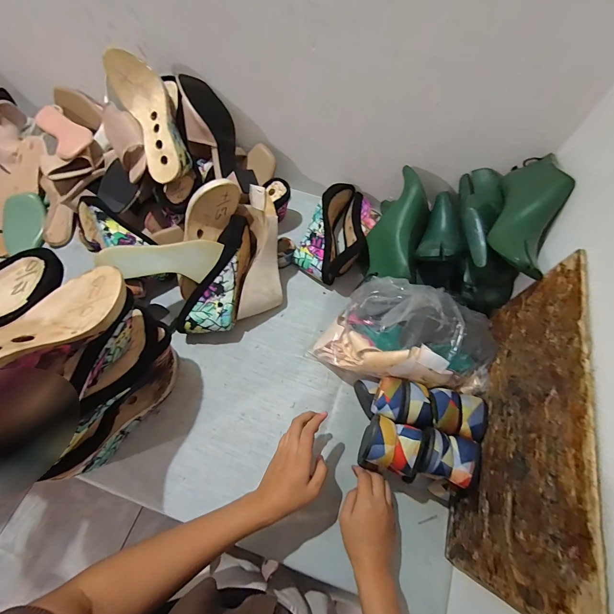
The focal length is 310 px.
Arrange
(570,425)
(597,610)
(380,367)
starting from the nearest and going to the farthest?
(597,610) → (570,425) → (380,367)

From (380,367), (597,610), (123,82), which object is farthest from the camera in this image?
(123,82)

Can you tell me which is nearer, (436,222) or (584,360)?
(584,360)

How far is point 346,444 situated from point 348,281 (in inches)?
12.11

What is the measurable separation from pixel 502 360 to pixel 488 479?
0.533ft

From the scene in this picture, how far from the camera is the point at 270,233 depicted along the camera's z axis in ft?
1.829

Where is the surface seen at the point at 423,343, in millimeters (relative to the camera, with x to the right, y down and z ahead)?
(170, 53, 455)

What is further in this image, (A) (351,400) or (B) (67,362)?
(A) (351,400)

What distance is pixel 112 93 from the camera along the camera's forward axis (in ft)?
1.809

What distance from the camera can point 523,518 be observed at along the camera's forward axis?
0.322 metres

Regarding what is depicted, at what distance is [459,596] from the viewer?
408 mm

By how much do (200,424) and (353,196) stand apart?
552 mm

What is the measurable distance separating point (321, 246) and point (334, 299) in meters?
0.108

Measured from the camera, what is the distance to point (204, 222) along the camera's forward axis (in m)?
0.576

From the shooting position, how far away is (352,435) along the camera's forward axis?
51.2cm

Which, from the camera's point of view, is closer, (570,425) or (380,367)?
(570,425)

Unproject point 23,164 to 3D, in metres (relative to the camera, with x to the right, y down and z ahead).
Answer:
(-0.619, -0.310, 0.682)

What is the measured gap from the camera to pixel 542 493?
30.8 cm

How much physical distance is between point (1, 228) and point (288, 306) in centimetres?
63.9

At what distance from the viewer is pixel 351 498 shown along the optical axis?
1.426ft

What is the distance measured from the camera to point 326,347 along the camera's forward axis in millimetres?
546

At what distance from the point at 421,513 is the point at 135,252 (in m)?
0.587

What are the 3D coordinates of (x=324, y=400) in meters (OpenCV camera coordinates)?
(0.030, 0.161, 0.538)
